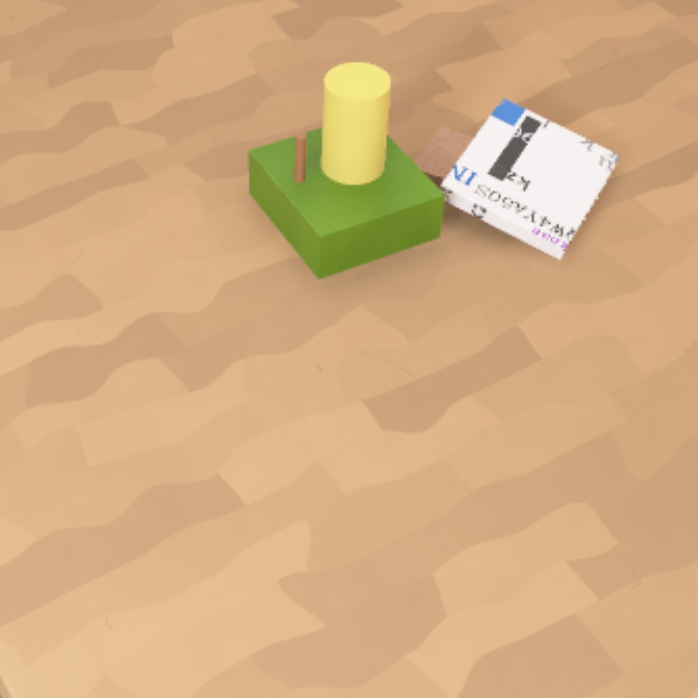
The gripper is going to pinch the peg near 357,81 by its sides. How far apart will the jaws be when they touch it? 3.2 cm
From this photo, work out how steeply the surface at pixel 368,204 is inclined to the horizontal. 0 deg
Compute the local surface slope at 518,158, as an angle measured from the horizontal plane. 12 deg
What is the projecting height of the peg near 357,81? 5.1 cm
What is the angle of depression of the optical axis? 45 deg
